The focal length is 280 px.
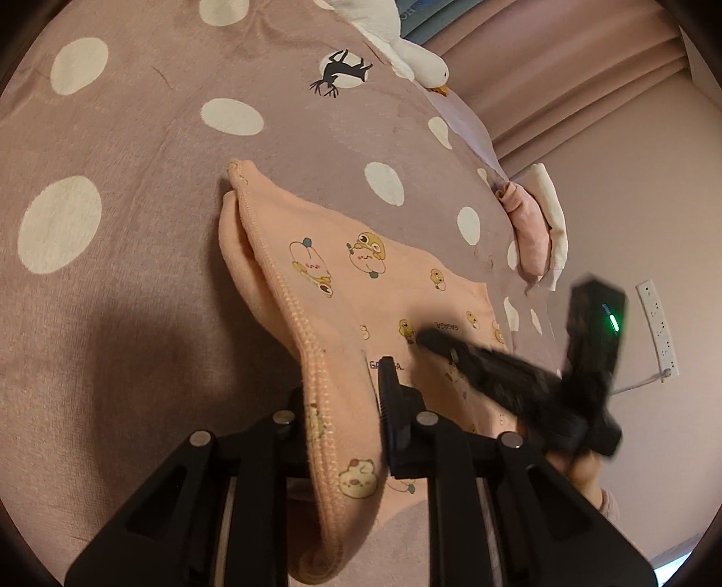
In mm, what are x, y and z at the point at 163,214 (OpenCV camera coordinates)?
(-125, -51, 137)

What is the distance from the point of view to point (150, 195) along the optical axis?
0.132 metres

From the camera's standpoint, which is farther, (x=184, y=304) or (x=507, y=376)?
(x=507, y=376)

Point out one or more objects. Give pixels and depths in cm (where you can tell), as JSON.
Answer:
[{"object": "power strip", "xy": [656, 325]}, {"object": "peach garment", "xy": [361, 270], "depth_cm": 22.1}]

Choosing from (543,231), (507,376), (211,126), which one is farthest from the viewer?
(543,231)

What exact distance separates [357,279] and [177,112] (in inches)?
8.66

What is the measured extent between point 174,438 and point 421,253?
28.2 cm

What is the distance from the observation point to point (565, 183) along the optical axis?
3.473 ft

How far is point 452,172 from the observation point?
0.415 meters

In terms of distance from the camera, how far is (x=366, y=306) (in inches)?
8.19

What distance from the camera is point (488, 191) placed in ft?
1.626

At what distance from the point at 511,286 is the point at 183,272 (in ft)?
1.854

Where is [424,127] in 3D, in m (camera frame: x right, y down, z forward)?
(0.098, -0.265, 0.370)

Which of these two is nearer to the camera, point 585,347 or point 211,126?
point 585,347

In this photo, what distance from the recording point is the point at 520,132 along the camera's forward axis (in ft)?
3.506

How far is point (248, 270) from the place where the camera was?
133 mm

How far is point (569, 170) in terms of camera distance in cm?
104.1

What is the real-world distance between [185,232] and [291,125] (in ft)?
0.588
